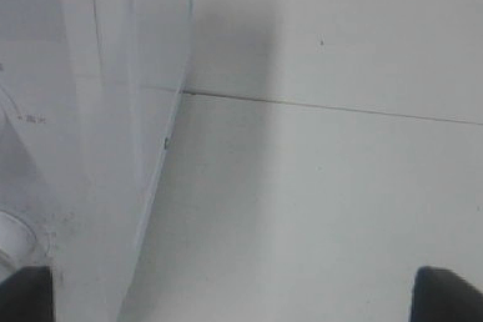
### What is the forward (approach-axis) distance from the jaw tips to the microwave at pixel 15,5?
Approx. 0.110 m.

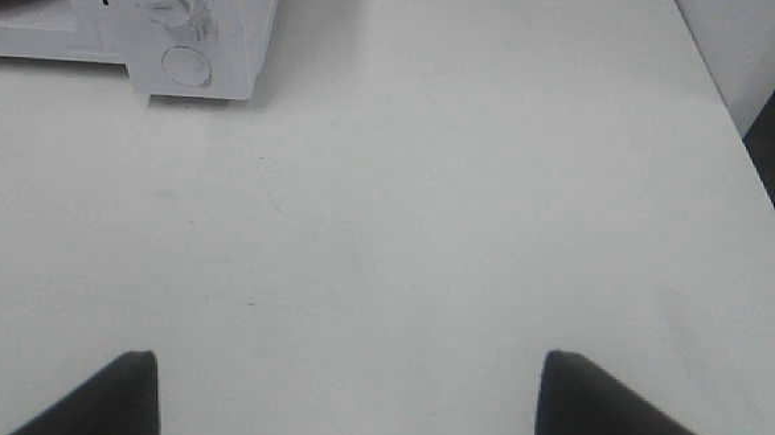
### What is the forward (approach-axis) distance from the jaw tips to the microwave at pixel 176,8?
Approx. 0.364 m.

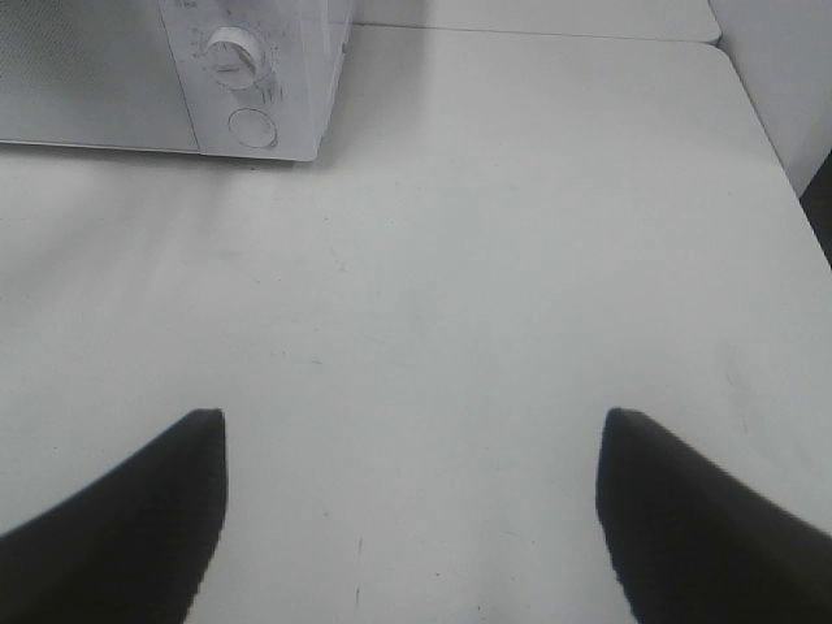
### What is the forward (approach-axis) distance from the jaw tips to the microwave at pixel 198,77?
Approx. 0.389 m.

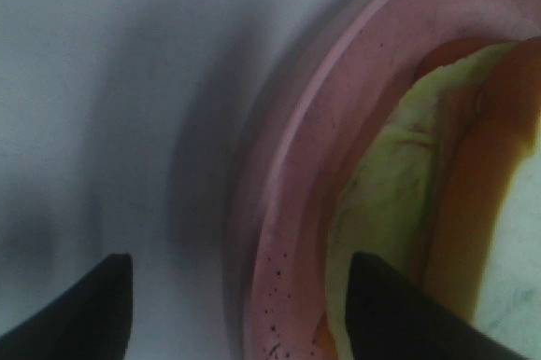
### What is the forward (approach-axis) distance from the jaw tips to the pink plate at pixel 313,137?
Approx. 0.053 m.

